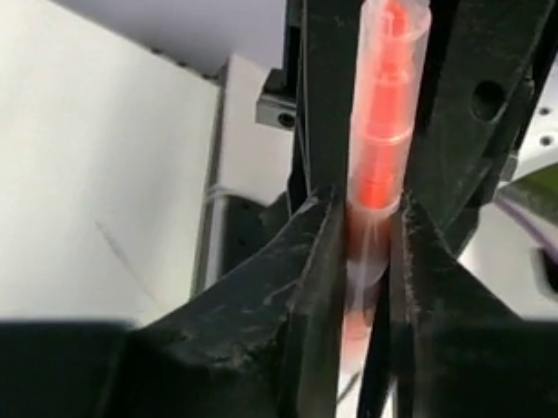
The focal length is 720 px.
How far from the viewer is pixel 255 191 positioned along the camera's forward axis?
0.696 metres

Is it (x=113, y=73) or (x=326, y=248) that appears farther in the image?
(x=113, y=73)

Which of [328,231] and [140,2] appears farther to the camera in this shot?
[140,2]

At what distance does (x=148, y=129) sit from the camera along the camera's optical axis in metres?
0.669

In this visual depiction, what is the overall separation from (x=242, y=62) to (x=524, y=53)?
0.662 metres

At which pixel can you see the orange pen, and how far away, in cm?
(384, 89), 10.9 cm

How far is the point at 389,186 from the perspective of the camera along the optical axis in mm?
129

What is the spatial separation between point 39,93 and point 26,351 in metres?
0.618

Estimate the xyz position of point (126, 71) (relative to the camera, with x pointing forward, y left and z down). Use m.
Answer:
(0.691, 0.141, -0.130)

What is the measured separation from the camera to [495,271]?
2.834ft

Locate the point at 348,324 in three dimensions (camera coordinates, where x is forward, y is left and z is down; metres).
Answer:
(0.155, -0.015, 0.024)

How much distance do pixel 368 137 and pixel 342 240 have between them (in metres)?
0.027

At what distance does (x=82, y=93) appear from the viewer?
2.122 ft

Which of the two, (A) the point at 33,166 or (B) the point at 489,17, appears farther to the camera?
(A) the point at 33,166

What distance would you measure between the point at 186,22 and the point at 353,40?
62.8 centimetres

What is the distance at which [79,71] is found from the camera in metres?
0.658

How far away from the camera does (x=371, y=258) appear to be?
14.3 cm

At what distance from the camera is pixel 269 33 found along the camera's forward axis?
2.504 ft
